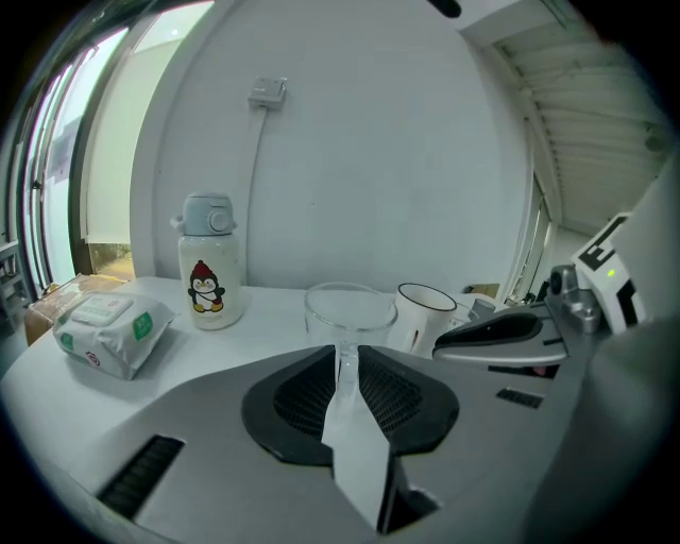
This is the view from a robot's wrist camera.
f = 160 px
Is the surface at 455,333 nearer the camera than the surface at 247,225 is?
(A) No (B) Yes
(B) Yes
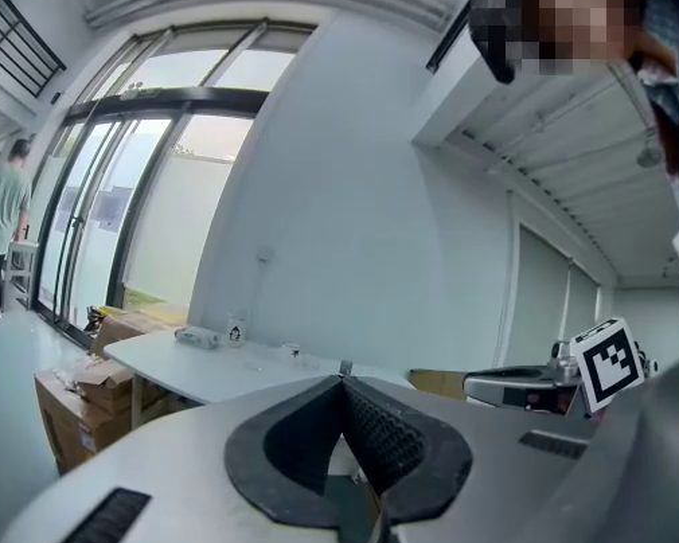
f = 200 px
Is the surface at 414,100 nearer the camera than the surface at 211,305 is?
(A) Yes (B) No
(B) No
